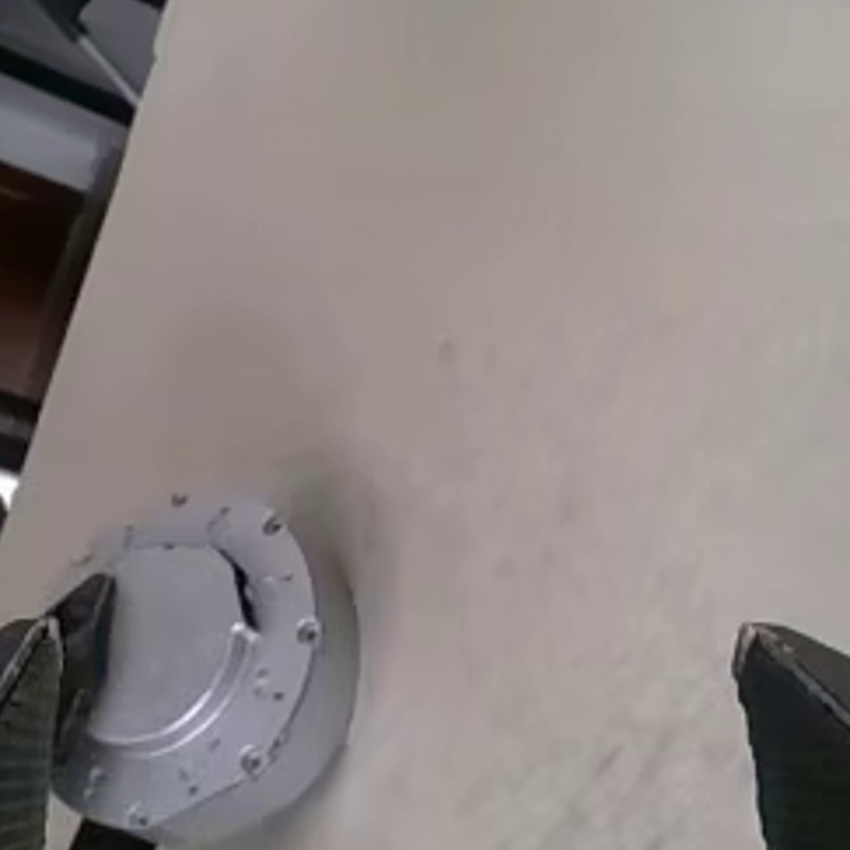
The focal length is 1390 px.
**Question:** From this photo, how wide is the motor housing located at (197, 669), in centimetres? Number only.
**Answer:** 6.8

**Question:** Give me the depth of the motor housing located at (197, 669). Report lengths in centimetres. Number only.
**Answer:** 35.2

